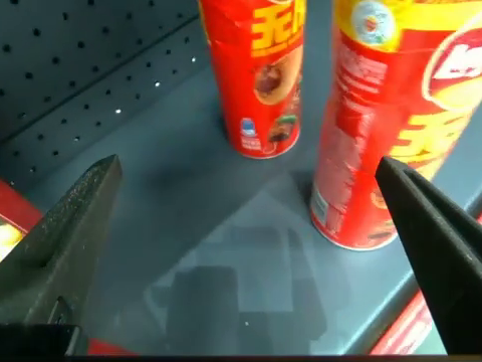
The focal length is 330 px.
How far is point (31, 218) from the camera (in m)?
0.215
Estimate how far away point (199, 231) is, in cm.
26.2
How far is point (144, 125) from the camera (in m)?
0.335
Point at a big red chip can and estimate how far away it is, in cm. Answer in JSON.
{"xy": [253, 26], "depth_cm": 19.0}
